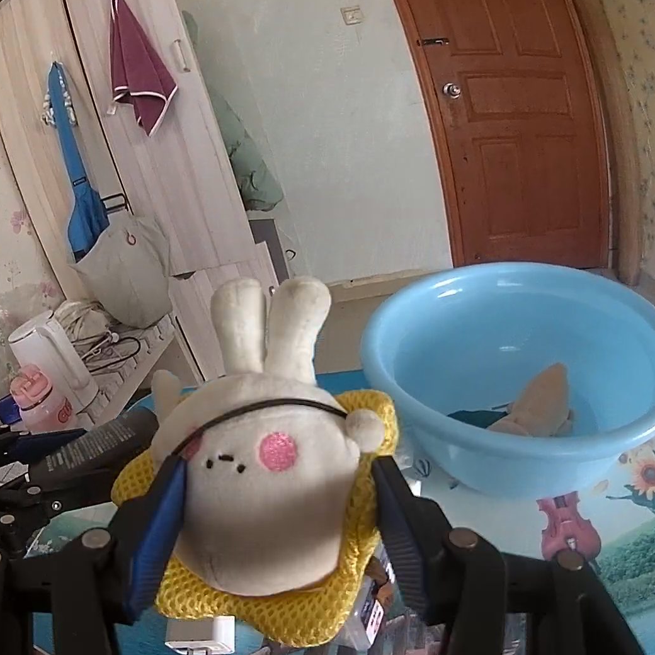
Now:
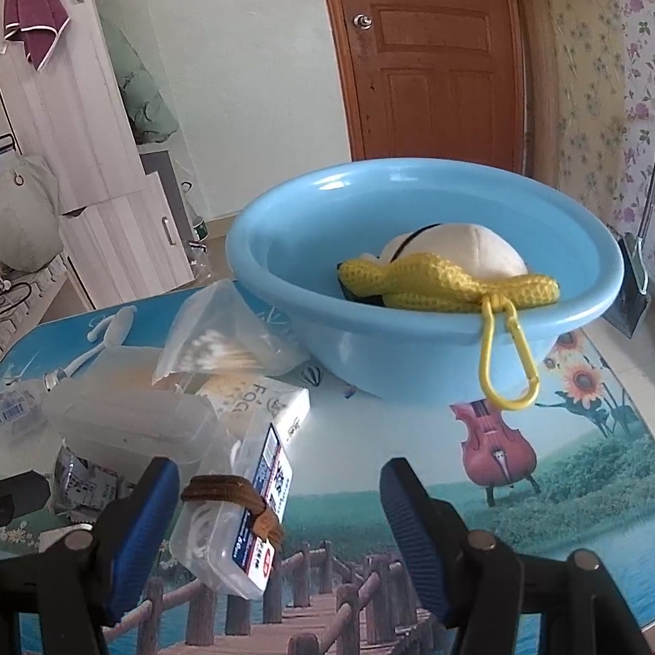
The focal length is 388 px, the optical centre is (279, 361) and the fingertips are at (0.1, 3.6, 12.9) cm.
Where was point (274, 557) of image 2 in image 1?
[382, 618]
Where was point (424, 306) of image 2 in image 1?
[519, 431]
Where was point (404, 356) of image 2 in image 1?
[502, 463]
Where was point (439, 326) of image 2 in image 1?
[530, 448]
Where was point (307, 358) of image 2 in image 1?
[419, 452]
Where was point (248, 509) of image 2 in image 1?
[375, 581]
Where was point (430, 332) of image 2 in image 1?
[523, 452]
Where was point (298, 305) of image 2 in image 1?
[419, 419]
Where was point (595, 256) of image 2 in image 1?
out of view
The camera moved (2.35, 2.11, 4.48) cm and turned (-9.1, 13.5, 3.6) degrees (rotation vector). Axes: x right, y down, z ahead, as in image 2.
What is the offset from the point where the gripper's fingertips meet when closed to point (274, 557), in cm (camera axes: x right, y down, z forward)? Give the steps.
Match in image 1: (382, 618)
Lens distortion: too large to triangulate
Depth ≈ 17.3 cm
Right of the camera ≈ -0.3 cm
Down from the camera ≈ 9.6 cm
From the fingertips = (right, down, depth) - fingertips = (-0.3, 9.6, 17.3) - (0.1, 3.6, 12.9) = (-0.4, 6.0, 4.4) cm
Is that point where the fingertips would close? no
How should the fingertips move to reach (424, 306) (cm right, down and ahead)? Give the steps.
Match in image 1: (519, 431)
Lens distortion: too large to triangulate
Depth ≈ 15.8 cm
Right of the camera ≈ 6.3 cm
Down from the camera ≈ -2.4 cm
From the fingertips = (right, down, depth) - fingertips = (6.3, -2.4, 15.8) - (0.1, 3.6, 12.9) = (6.2, -6.0, 2.9) cm
Is that point where the fingertips would close? no
